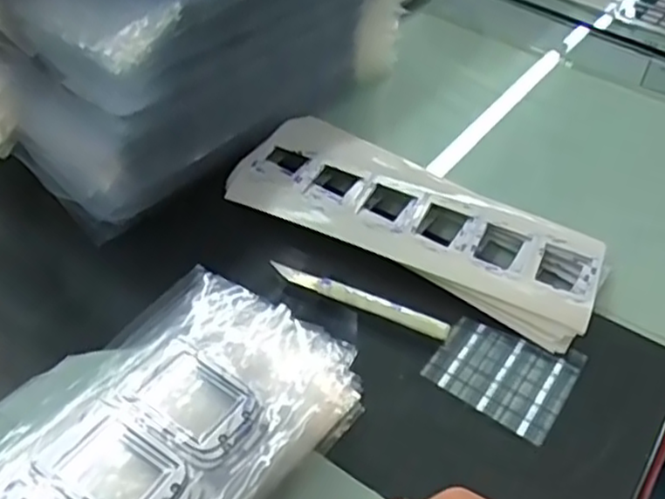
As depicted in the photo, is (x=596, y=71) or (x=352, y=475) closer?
(x=352, y=475)

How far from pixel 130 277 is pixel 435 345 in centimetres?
21.5

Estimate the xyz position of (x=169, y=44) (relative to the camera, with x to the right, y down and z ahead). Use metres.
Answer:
(-0.088, -0.111, 0.376)

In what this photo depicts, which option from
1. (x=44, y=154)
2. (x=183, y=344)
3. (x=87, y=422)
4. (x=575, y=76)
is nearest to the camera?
(x=87, y=422)

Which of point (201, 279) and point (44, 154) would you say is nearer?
point (201, 279)

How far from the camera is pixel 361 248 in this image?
41.9 cm

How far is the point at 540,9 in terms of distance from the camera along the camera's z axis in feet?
2.377

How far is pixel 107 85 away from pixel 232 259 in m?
0.139

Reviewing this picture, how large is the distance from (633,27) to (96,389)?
64.4 cm

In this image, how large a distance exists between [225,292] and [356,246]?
11.7 cm

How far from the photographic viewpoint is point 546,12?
28.26 inches

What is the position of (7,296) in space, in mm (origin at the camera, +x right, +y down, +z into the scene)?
(-250, 36, 534)

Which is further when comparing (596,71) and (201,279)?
(596,71)

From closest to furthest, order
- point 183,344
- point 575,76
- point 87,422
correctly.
1. point 87,422
2. point 183,344
3. point 575,76

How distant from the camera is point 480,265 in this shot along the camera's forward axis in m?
0.412

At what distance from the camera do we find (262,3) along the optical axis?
43.4cm

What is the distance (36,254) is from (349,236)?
0.763ft

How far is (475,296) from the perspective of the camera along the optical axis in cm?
40.2

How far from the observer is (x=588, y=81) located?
24.28 inches

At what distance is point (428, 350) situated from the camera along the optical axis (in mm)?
383

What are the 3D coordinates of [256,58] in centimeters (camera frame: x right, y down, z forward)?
(-5.1, -12.8, 46.4)

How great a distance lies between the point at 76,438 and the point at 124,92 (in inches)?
7.34

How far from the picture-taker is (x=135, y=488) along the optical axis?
25.9 centimetres
